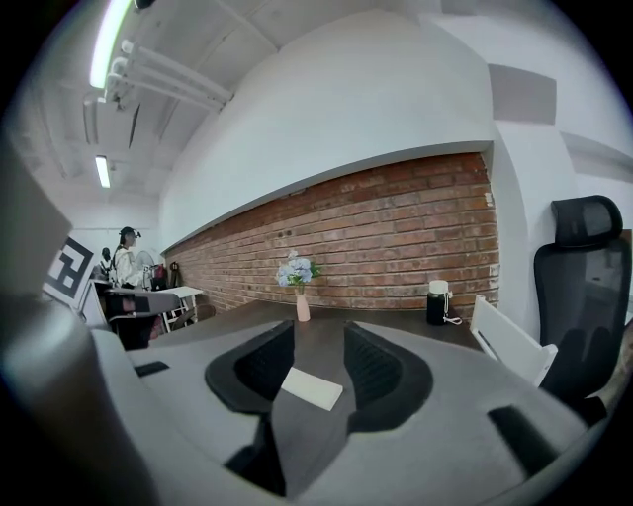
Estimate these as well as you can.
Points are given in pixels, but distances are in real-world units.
What's the distance between point (281, 239) and point (226, 259)? 0.701 meters
Please compare point (375, 315) and point (226, 259) and say which is nearer to the camera. point (375, 315)
Estimate the distance between the camera and point (281, 239). 0.923 meters
From the camera, how far is point (405, 218)? 0.597 meters
